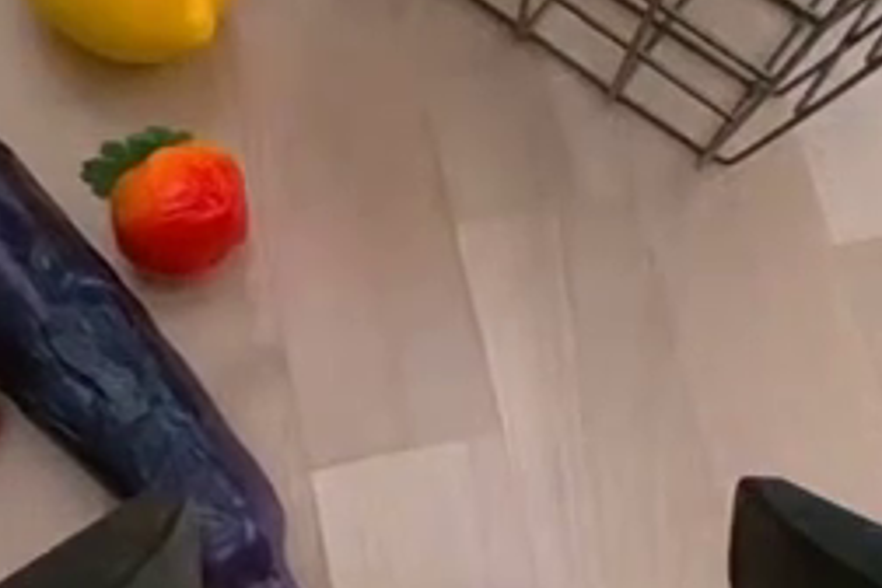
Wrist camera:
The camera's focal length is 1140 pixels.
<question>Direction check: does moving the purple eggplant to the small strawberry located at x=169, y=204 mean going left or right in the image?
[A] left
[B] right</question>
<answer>[B] right</answer>
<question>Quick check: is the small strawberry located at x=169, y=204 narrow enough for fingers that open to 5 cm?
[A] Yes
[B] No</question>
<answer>[A] Yes</answer>
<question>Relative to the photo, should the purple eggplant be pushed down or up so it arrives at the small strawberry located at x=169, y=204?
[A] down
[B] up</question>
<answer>[B] up</answer>
